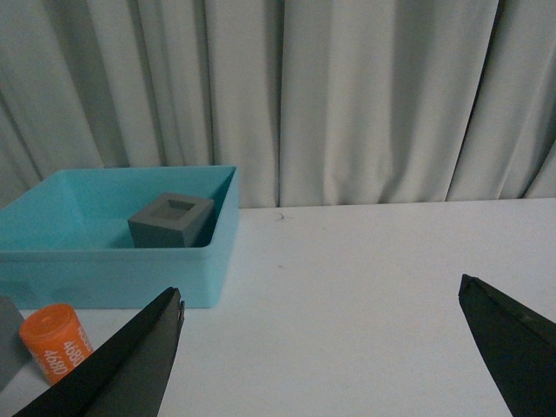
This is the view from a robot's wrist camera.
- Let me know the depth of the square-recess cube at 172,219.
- 49.7 cm
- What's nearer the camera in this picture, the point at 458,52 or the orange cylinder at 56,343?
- The orange cylinder at 56,343
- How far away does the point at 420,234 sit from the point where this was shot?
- 58.6 cm
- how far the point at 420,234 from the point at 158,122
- 48.4 cm
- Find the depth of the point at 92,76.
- 55.0 cm
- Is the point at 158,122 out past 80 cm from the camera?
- No
